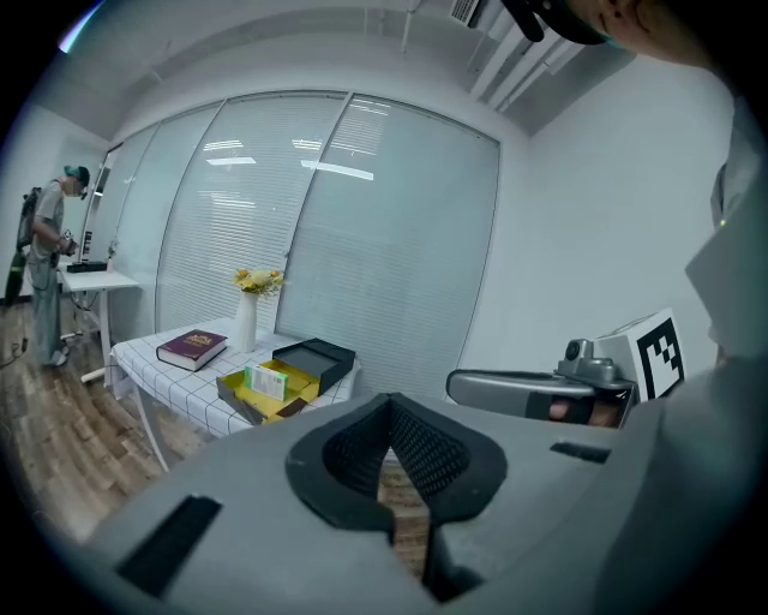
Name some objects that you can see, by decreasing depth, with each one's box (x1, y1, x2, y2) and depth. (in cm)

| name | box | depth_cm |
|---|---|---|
| yellow flower bouquet | [233, 269, 284, 297] | 58.9 |
| white vase | [230, 292, 258, 352] | 58.6 |
| yellow and black box | [217, 339, 355, 425] | 56.3 |
| green and white box | [245, 364, 288, 401] | 41.4 |

